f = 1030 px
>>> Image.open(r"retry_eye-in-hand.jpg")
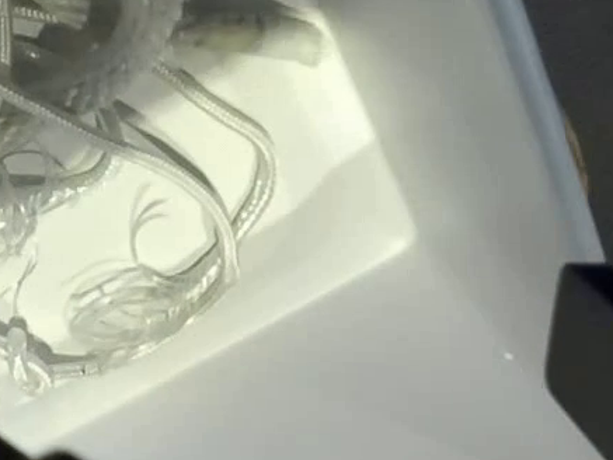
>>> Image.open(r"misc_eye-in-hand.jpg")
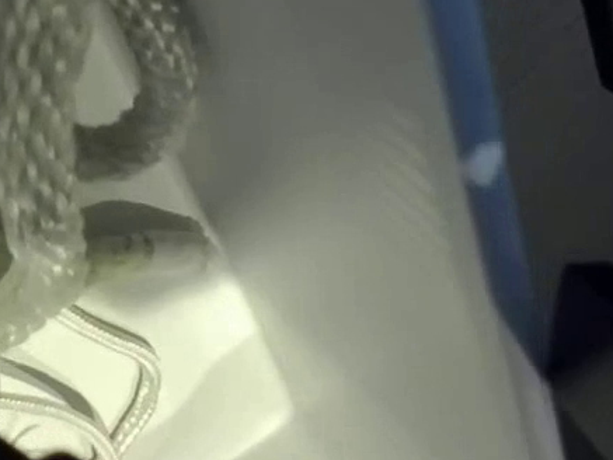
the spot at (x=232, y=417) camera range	40.3cm
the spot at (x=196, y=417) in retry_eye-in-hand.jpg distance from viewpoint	43.8cm
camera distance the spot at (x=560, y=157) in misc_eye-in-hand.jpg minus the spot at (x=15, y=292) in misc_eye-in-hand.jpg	158.5cm
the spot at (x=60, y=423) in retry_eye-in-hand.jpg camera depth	44.7cm
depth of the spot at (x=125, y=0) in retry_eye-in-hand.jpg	34.0cm
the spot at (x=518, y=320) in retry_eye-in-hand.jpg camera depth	36.2cm
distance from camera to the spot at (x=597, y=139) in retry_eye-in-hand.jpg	158.8cm
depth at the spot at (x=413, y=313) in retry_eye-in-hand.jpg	43.6cm
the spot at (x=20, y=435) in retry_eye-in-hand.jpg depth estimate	44.4cm
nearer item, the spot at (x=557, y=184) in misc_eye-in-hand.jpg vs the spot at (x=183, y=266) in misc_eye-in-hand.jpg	the spot at (x=183, y=266) in misc_eye-in-hand.jpg
